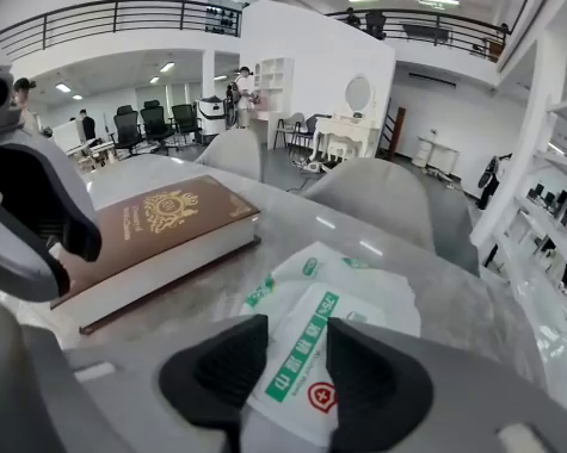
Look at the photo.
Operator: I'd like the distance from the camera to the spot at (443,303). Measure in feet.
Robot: Roughly 0.5 feet.
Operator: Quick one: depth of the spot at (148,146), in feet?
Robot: Depth: 12.1 feet.
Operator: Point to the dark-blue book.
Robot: I can't see the dark-blue book here.
